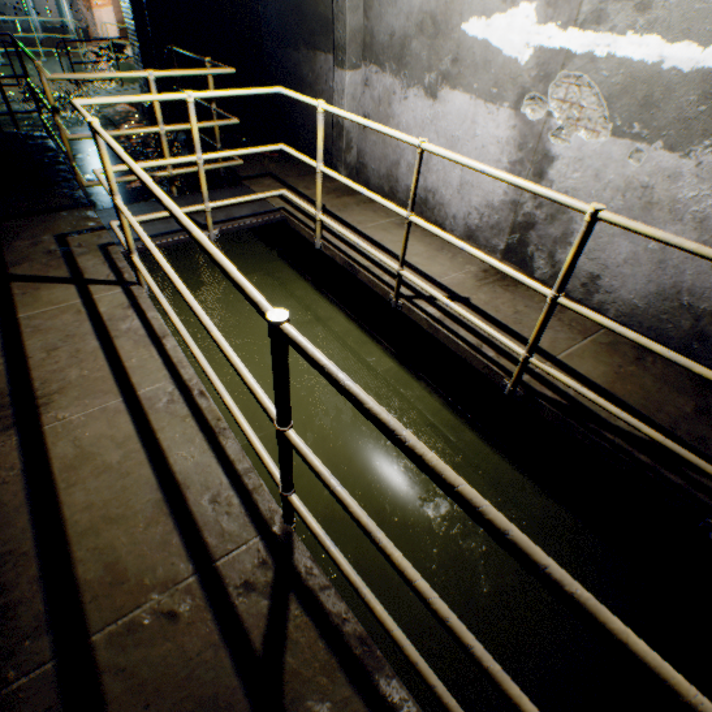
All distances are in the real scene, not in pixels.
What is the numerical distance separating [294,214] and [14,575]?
13.3ft

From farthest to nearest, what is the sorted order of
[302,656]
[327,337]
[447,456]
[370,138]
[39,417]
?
1. [370,138]
2. [327,337]
3. [447,456]
4. [39,417]
5. [302,656]

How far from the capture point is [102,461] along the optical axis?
2.20 metres

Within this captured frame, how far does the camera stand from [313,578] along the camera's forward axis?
187cm

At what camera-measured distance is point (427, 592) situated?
3.87 ft

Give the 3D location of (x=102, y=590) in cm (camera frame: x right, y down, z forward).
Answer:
(-109, 101, 175)

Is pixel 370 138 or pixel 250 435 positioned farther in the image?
pixel 370 138

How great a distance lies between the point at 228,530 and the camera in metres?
1.99

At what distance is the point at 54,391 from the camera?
2535 mm

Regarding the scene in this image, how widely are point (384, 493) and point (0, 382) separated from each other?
9.03ft

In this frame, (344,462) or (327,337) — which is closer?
(344,462)

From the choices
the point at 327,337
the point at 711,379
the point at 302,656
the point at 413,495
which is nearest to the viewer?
the point at 302,656

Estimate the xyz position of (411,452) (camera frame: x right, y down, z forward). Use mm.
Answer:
(123, 214, 931)

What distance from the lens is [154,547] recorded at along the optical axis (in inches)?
74.8

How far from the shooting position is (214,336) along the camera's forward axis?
193 cm

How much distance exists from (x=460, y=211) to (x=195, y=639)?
14.1 feet

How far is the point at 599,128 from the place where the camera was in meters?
3.20

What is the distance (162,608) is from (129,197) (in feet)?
24.3

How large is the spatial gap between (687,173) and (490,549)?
2920 millimetres

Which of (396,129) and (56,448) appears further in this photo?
(396,129)

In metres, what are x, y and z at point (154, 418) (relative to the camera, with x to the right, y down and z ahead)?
(-1.21, 0.37, 2.45)

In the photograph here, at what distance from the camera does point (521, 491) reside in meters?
3.29

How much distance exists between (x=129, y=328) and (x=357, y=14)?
4.16m
